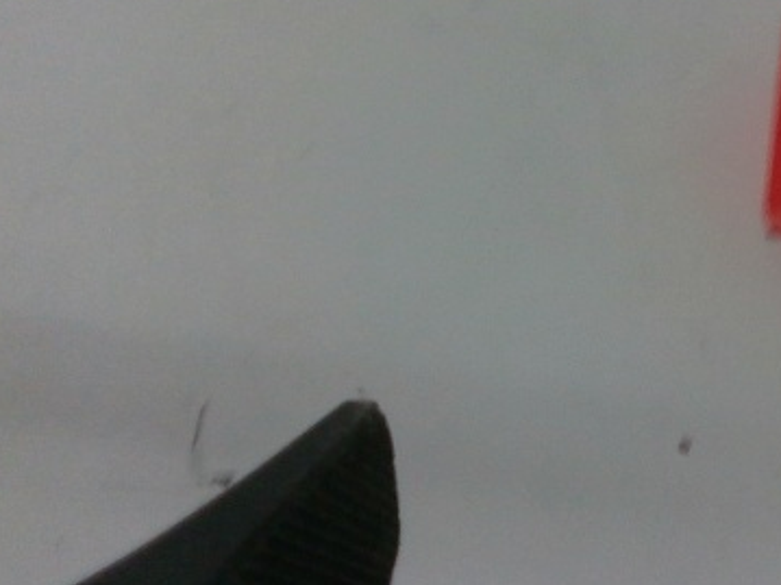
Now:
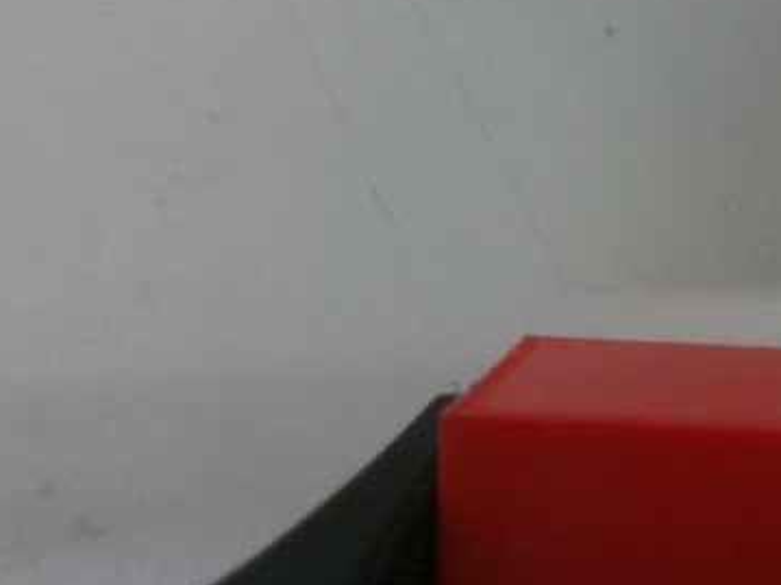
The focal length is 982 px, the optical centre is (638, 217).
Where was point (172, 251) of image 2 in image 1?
[44, 217]
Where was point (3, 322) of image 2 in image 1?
out of view
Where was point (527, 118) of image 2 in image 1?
[263, 180]
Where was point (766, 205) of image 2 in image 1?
[391, 264]
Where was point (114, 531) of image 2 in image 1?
out of view
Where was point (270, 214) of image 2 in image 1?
[103, 207]
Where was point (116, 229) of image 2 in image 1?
[16, 197]
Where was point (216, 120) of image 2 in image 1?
[87, 144]
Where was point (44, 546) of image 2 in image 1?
out of view
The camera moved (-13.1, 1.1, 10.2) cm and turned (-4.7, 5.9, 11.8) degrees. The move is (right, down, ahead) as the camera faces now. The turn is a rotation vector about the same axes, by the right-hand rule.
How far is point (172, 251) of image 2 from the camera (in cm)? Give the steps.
Same point in image 1: (44, 217)
Lens distortion: small
Without the rotation = (44, 217) rotated by (4.7, -5.9, -11.8) degrees = (-97, 275)
Disparity in x = -97 − 172 = -269 px
Pixels from centre = -97 − 638 = -735 px
Depth = (focal length × move right − pixels from centre × move ahead) ÷ disparity = (982 × (-13.1) − (-735) × 10.2) ÷ (-269) = (-12864.2 − (-7497)) ÷ (-269) = -5367.2 ÷ (-269) = 20.0 cm
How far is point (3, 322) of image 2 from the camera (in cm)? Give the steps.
Same point in image 1: out of view, so can't triangulate
Depth by eye ≈ 20.2 cm
